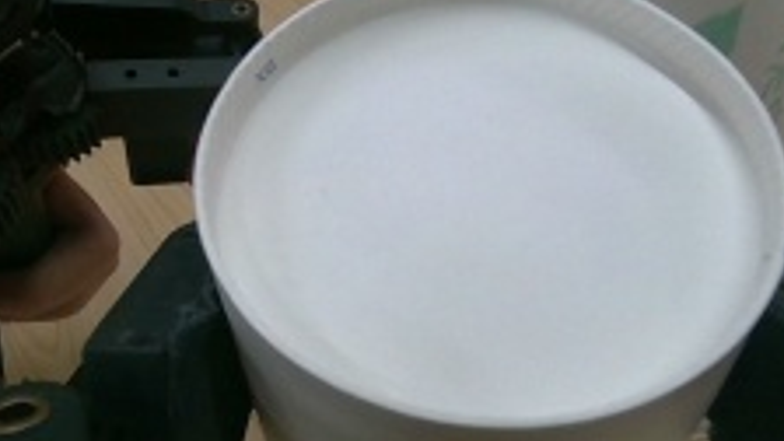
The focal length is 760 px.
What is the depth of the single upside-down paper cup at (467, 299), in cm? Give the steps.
Actual span ≈ 4.6 cm
Endpoints: (222, 299), (768, 299)
Apparent span = 768 − 222 = 546 px
Depth = focal length × actual span ÷ apparent span = 760 × 4.6 ÷ 546 = 6.4 cm
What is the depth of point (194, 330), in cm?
7.1
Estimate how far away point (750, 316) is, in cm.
6.3
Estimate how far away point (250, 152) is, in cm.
7.7
